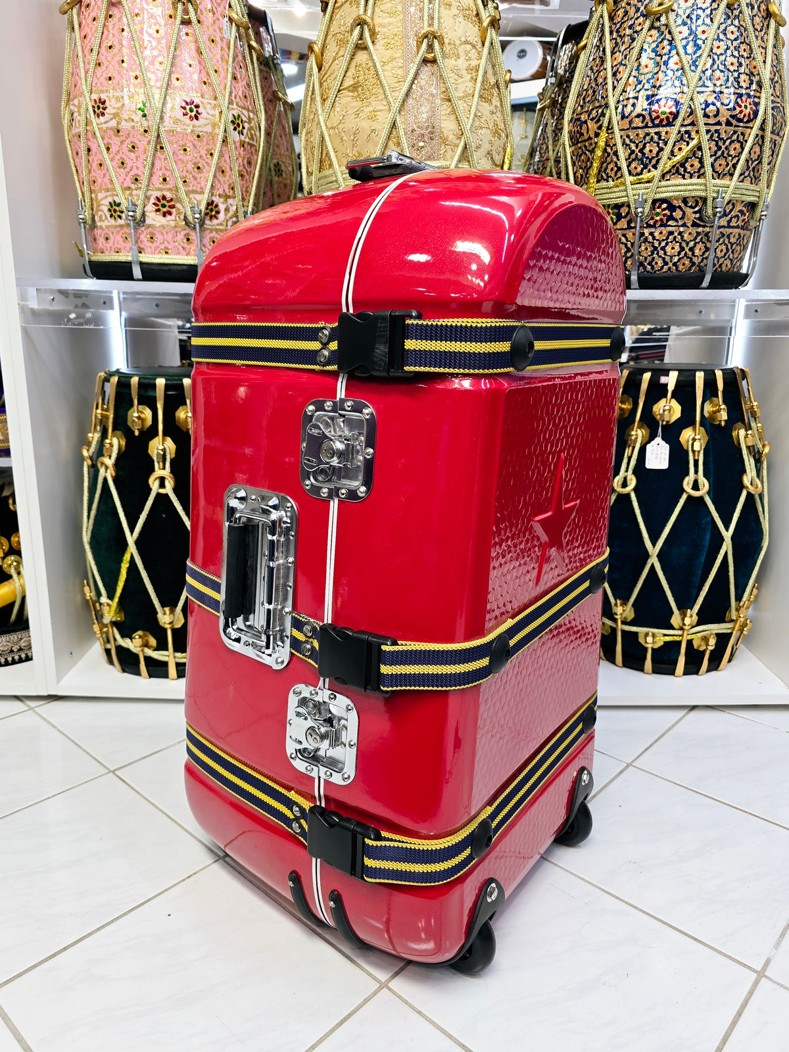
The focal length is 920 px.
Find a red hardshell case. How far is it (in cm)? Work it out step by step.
Position in the image: (413, 524)
Opposite edges: (381, 947), (438, 177)
Size in pixels = √((438 − 381)² + (947 − 177)²) = 772 px
Actual size ≈ 72.9 cm
Distance from the camera = focal length × actual size ÷ size in pixels = 920 × 72.9 ÷ 772 = 86.9 cm
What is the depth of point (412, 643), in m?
0.830
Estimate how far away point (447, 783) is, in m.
0.847
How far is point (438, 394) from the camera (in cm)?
79.3
